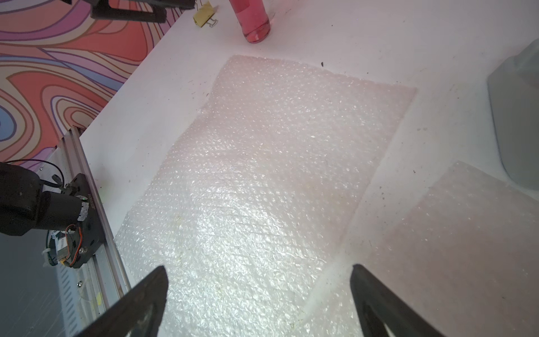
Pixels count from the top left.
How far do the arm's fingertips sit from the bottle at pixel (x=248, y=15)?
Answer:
About 38cm from the bottle at pixel (x=248, y=15).
